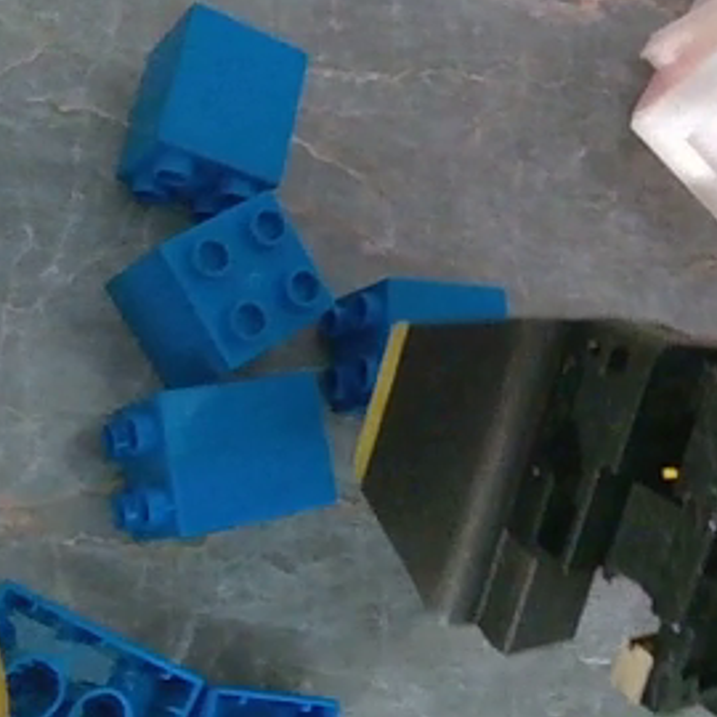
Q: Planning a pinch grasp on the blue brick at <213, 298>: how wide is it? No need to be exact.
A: 3 centimeters.
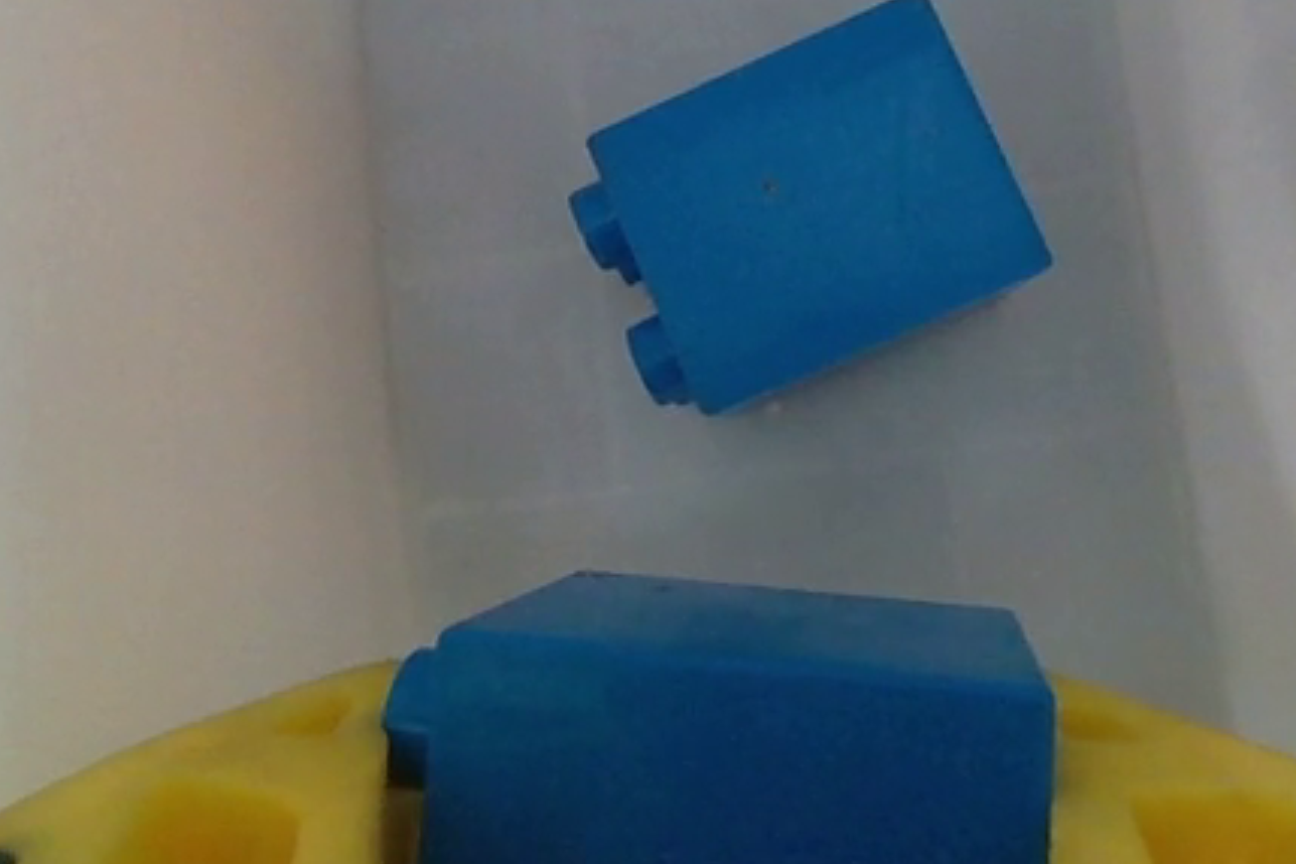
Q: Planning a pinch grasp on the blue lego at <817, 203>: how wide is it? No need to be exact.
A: 4 centimeters.
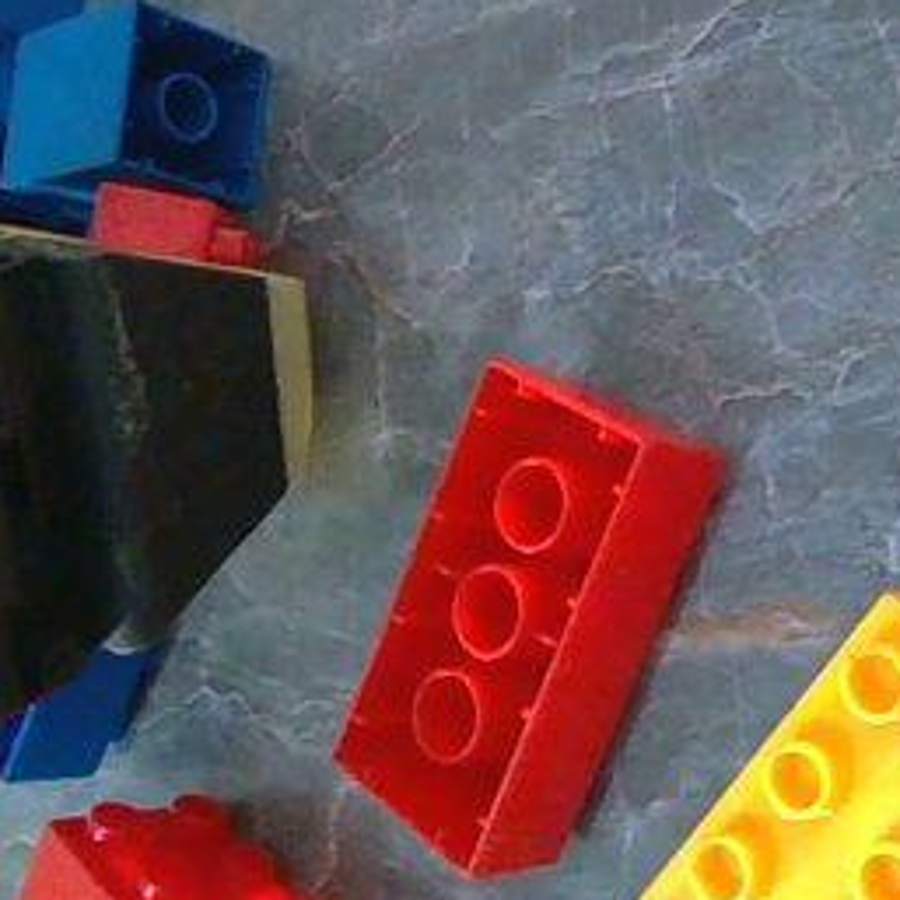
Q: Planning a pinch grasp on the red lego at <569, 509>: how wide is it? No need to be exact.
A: 4 centimeters.
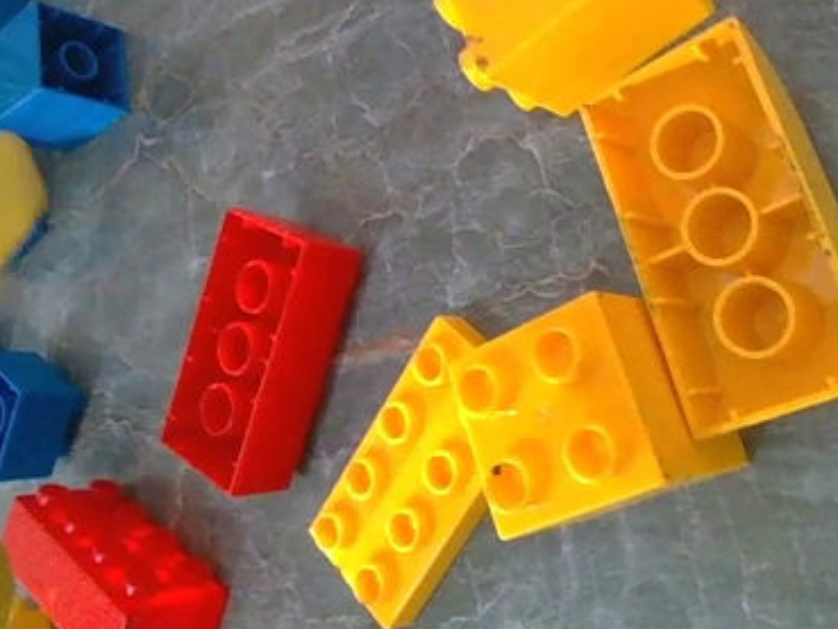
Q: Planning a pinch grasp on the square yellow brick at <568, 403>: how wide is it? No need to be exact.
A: 3 centimeters.
